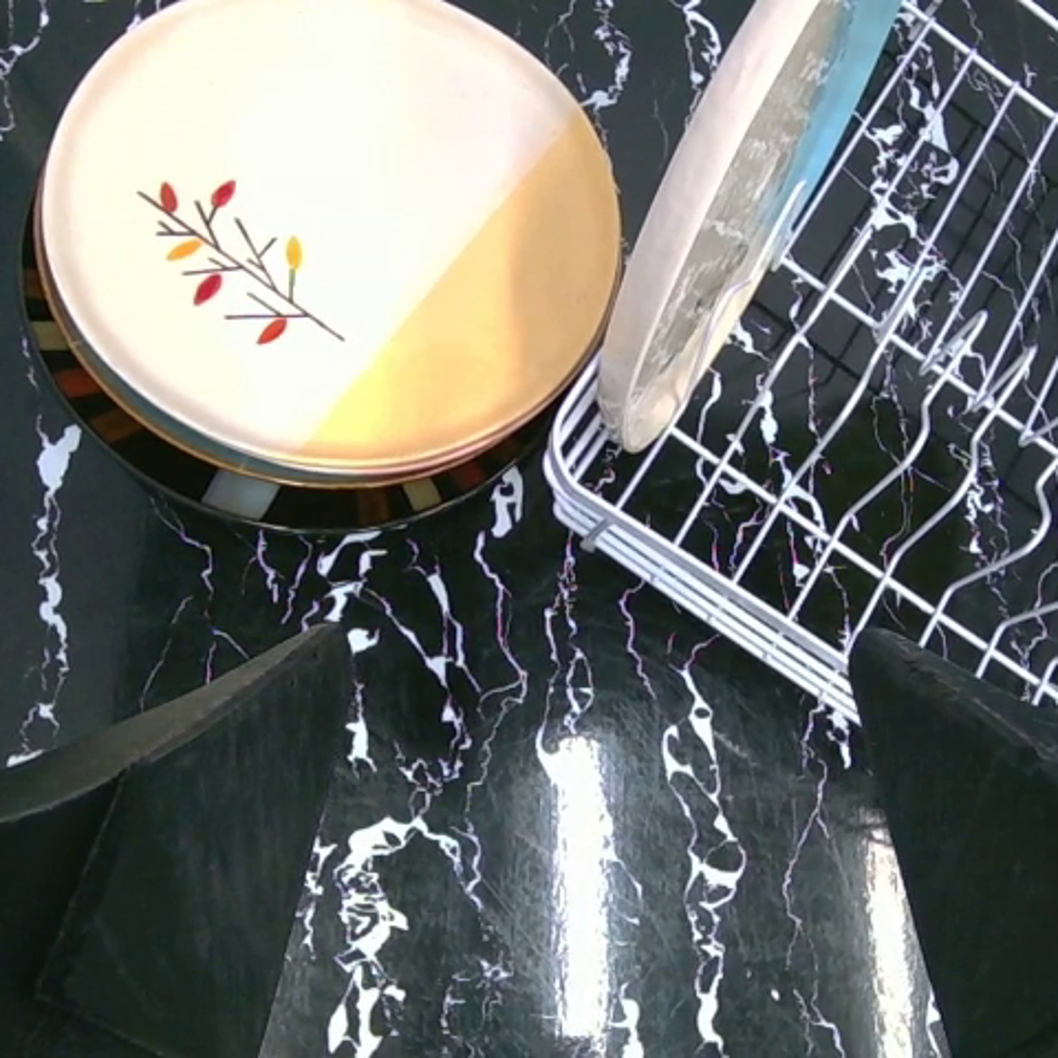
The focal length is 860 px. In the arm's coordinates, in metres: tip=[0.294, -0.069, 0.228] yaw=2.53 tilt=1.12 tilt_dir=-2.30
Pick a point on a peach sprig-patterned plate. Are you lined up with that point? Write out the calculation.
Peach sprig-patterned plate: pixel (329, 221)
Where the gripper would land, going straight down: (480, 703)
Error right in the image ~ -0.072 m
Error up in the image ~ 0.174 m
Image right, in the arm's axes = (cos(yaw), sin(yaw)) = (cos(2.53), sin(2.53)) = (-0.819, 0.574)
Image up, in the arm's axes = (-sin(yaw), cos(yaw)) = (-0.574, -0.819)
Move = error right * image right + error up * image up = -0.072 * (-0.819, 0.574) + 0.174 * (-0.574, -0.819) = (-0.041, -0.184) m
New position = tip + move = (0.294, -0.069) + (-0.041, -0.184) = (0.253, -0.253) m
Length of the move = sqrt((-0.041)**2 + (-0.184)**2) = 0.189 m
Lined up (within 0.02 m)? 0.189 >= 0.02, so no
